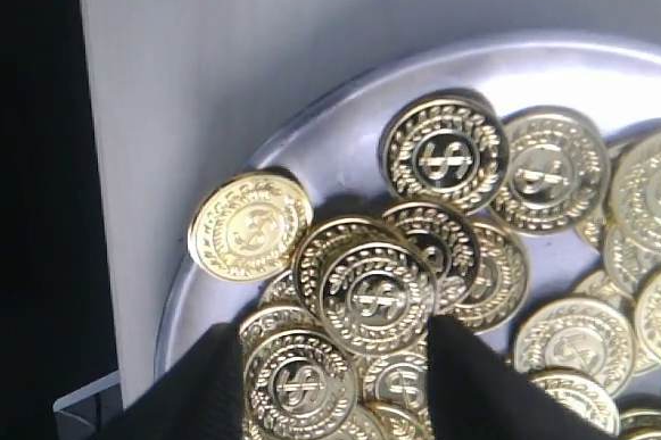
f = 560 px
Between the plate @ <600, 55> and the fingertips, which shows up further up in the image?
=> the plate @ <600, 55>
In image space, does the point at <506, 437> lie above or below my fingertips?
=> below
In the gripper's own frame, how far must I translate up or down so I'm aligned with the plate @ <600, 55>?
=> 2.3 inches up
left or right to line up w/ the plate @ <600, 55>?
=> right
